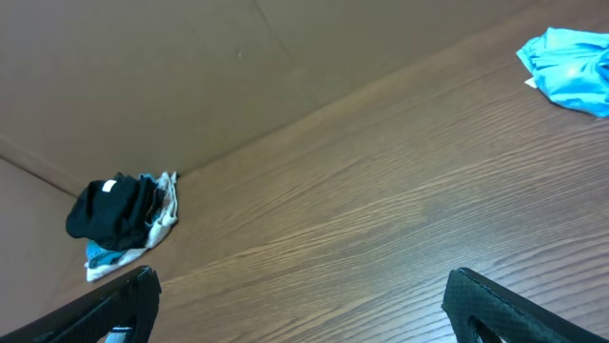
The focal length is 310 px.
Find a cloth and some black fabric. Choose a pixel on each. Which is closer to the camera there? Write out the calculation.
Cloth: pixel (563, 56), depth ≈ 53.0 cm
Black fabric: pixel (107, 217), depth ≈ 76.5 cm
Depths: 53.0 < 76.5
Closer: cloth
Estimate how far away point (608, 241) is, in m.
0.36
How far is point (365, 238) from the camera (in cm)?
52.3
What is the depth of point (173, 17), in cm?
67.2
